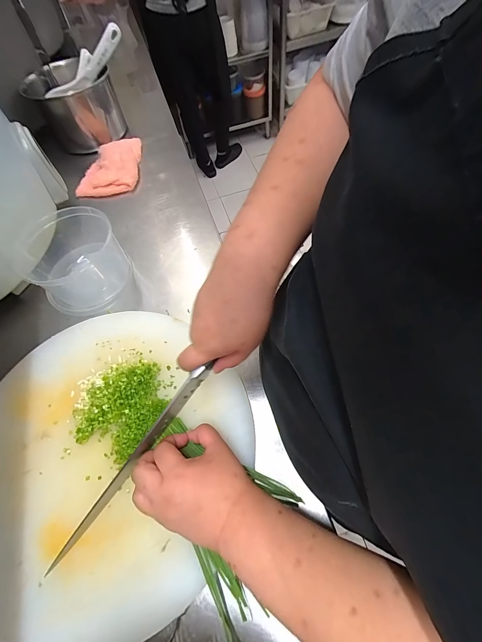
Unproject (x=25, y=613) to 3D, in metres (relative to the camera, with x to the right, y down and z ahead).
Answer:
(-0.214, 0.291, 0.287)

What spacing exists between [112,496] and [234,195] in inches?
70.96

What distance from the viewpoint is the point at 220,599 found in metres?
0.285

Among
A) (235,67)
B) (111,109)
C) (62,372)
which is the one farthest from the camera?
(235,67)

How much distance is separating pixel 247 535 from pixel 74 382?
29.3 cm

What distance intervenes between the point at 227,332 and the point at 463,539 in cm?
19.3

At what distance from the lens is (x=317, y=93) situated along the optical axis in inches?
10.79

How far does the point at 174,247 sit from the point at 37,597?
0.481 metres

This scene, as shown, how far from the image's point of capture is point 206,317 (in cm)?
26.5

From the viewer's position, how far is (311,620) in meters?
0.216

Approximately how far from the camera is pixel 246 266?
245 millimetres

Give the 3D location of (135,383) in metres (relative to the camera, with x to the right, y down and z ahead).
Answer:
(-0.137, 0.081, 0.374)

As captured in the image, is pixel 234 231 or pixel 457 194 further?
pixel 234 231

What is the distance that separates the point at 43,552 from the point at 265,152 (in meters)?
2.369

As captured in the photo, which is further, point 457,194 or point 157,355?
point 157,355

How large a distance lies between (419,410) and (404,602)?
0.181 m

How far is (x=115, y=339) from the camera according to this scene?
42.2 cm

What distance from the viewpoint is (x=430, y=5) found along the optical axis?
14.6 cm

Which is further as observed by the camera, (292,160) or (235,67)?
(235,67)

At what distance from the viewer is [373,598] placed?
8.20 inches

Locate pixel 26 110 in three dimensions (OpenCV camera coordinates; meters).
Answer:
(-0.439, -0.432, 0.592)

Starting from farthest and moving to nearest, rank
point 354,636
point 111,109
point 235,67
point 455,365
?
point 235,67 → point 111,109 → point 354,636 → point 455,365

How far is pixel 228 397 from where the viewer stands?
37.4 centimetres
